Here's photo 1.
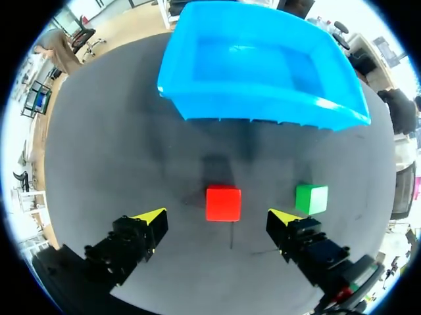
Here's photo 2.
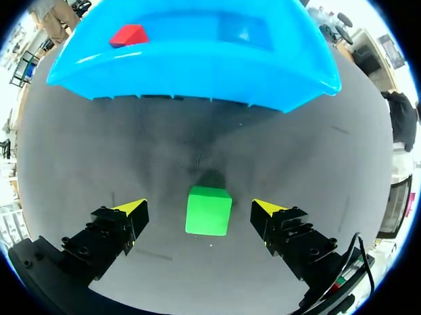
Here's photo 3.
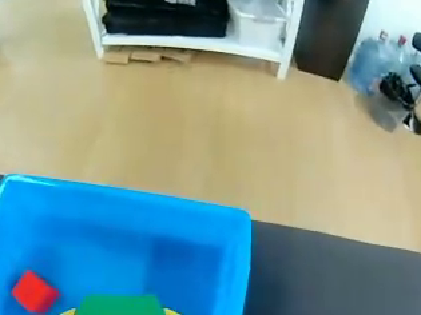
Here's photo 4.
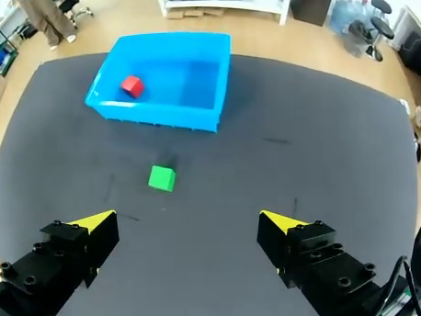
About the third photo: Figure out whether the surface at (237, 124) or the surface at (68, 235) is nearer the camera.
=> I'd say the surface at (68, 235).
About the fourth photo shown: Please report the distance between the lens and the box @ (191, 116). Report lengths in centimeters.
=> It's roughly 26.7 centimeters from the lens.
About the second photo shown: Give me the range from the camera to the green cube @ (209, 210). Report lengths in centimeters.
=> Depth: 9.1 centimeters.
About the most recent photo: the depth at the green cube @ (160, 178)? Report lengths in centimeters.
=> Around 26.9 centimeters.
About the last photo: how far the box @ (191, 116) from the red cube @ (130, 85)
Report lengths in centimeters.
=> They're about 14.5 centimeters apart.
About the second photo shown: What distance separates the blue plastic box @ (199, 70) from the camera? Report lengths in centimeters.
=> Approximately 7.1 centimeters.
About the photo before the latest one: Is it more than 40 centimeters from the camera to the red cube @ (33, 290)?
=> No
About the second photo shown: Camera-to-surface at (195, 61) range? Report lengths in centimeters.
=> It's roughly 6.1 centimeters from the lens.
